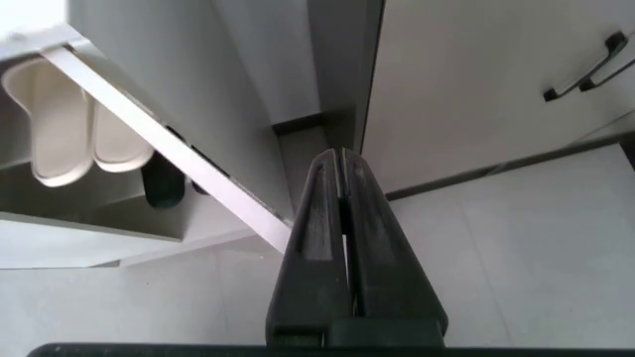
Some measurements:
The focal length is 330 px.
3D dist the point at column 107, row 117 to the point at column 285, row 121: 697 millimeters
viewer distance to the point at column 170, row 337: 1069 millimeters
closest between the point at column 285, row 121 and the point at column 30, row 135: the point at column 30, row 135
